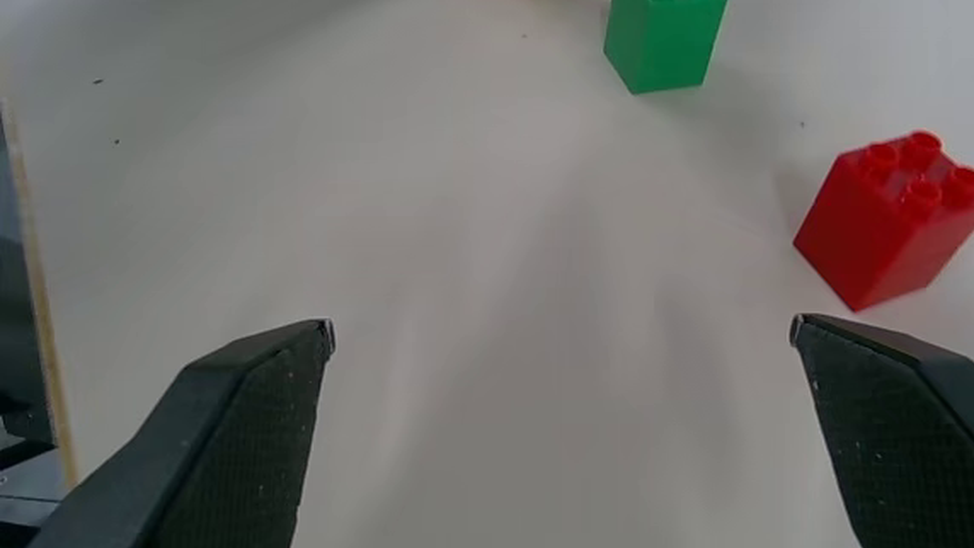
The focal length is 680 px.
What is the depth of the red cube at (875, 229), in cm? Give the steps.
Physical size ≈ 4.8 cm
Edges: (830, 283), (942, 152)
Size in pixels = √((942 - 830)² + (283 - 152)²) = 172 px
Distance from the camera = focal length × physical size / size in pixels = 680 × 4.8 / 172 = 19.0 cm
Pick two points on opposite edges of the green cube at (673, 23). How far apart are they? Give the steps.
Physical size ≈ 4.2 cm
Edges: (609, 13), (717, 31)
Size in pixels = √((717 - 609)² + (31 - 13)²) = 109 px
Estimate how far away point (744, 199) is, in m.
0.23
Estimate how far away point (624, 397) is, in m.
0.18
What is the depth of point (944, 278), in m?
0.22
